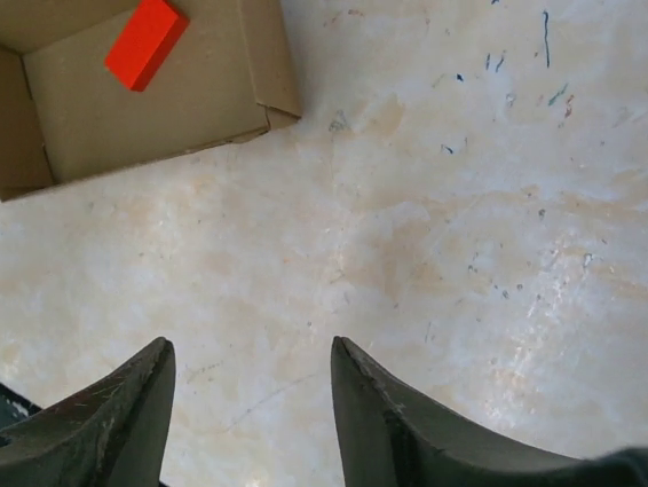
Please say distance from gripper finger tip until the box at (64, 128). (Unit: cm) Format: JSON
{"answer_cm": 24.5}
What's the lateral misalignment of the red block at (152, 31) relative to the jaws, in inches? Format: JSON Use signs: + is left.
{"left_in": 2.3}
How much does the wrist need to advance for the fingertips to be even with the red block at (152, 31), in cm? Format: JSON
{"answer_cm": 20.1}
